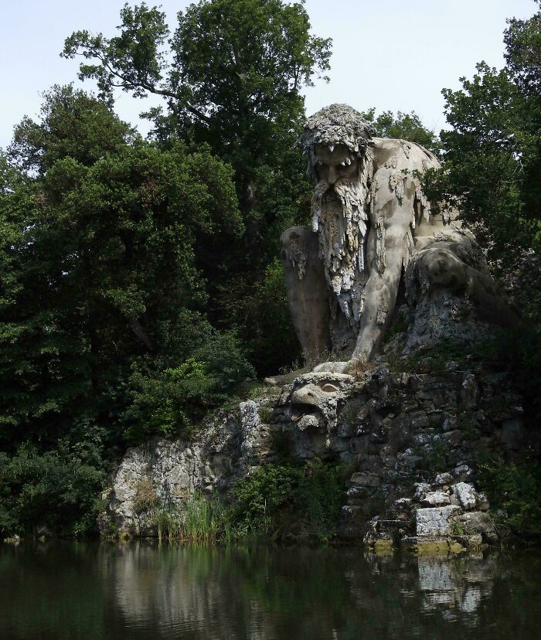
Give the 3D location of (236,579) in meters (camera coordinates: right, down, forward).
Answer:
(-0.41, 3.18, 11.20)

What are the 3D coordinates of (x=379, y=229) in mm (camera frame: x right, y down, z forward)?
(2060, -1723, 17359)

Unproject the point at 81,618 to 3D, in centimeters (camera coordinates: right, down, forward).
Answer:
(-184, 291, 891)

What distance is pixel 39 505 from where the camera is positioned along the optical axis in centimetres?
2066

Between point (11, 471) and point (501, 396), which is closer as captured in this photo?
point (501, 396)

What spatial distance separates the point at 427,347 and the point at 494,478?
10.4 ft

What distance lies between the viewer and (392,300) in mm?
16938

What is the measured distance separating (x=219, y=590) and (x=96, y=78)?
22464 millimetres

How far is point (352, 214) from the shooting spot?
1752 centimetres

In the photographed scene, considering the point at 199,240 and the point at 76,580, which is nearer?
the point at 76,580

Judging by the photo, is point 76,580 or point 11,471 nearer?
point 76,580

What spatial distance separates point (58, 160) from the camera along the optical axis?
23.5 meters

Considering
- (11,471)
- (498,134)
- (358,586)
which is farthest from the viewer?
(11,471)

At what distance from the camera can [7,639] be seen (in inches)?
312

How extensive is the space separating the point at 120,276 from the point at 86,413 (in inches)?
137

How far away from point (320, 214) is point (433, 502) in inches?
283

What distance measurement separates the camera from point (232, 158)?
27.9m

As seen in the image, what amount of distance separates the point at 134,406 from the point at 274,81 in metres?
13.3

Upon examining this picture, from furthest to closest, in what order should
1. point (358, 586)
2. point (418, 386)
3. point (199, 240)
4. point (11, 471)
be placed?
1. point (199, 240)
2. point (11, 471)
3. point (418, 386)
4. point (358, 586)

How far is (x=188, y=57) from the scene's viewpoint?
2914 centimetres

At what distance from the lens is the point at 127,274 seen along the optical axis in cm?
2259

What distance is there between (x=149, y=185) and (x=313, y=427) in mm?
9377

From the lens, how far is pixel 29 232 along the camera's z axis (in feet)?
74.5
